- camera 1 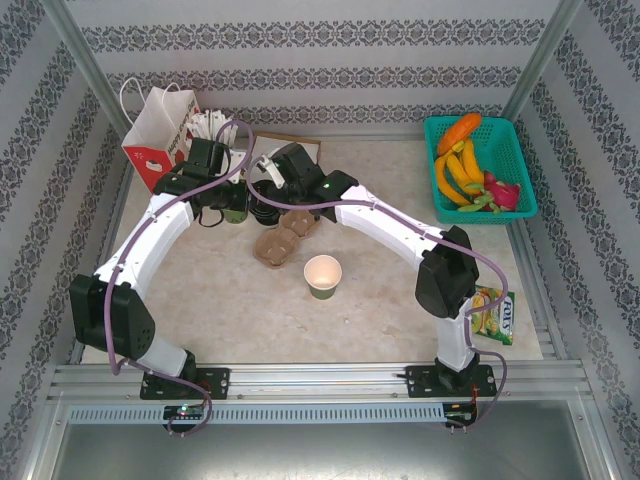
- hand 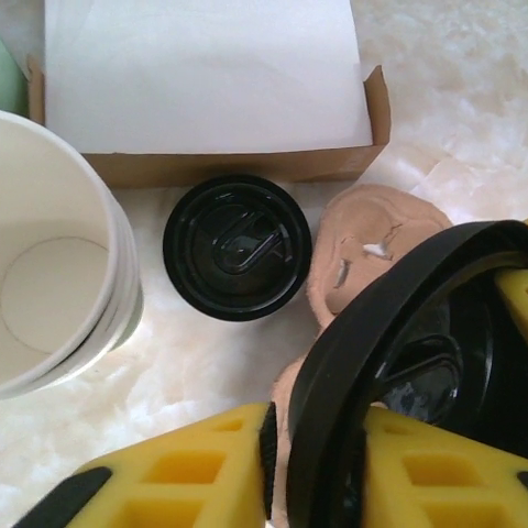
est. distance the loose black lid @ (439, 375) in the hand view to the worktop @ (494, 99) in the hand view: 13.2 inches.
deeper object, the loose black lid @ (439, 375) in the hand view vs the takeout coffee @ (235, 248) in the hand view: The takeout coffee.
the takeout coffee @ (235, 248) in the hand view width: 3.5 inches.
